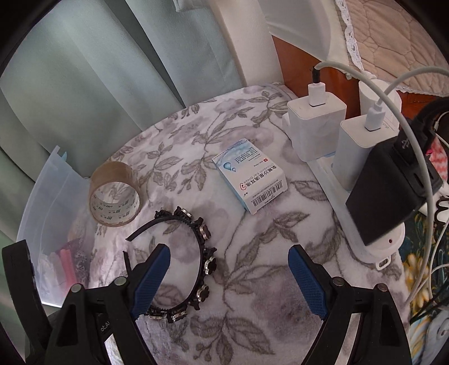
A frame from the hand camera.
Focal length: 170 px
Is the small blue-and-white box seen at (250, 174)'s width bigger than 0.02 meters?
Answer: Yes
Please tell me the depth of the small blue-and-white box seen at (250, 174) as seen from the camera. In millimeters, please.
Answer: Along the camera's viewing axis, the small blue-and-white box seen at (250, 174) is 159 millimeters out.
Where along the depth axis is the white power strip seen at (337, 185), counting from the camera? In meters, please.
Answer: The white power strip seen at (337, 185) sits 0.123 meters from the camera.
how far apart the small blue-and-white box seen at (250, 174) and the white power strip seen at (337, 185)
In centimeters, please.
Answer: The straight-line distance between the small blue-and-white box seen at (250, 174) and the white power strip seen at (337, 185) is 8.0 centimeters.
